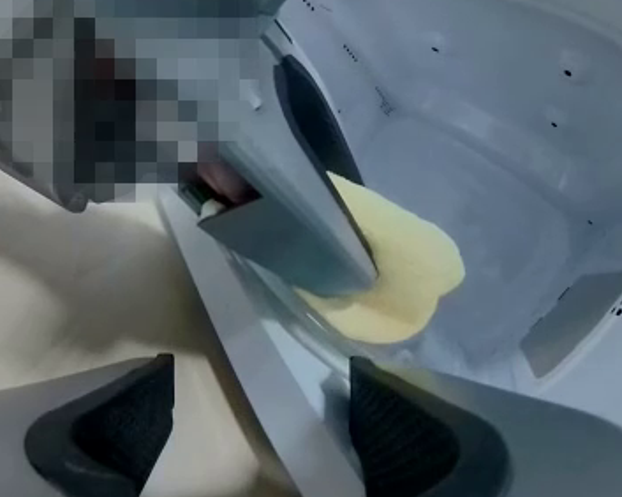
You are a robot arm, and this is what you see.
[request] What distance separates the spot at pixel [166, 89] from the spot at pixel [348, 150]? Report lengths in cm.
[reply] about 10.5 centimeters
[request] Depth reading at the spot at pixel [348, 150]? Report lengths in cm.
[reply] about 13.3 centimeters
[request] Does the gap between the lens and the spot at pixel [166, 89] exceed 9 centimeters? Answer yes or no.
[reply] no
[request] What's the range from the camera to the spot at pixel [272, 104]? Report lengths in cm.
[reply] about 7.4 centimeters
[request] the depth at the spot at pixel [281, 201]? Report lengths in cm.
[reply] about 7.5 centimeters
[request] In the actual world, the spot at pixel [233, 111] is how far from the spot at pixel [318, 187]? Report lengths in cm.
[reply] about 4.1 centimeters
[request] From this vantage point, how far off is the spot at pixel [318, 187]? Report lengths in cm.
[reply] about 9.0 centimeters
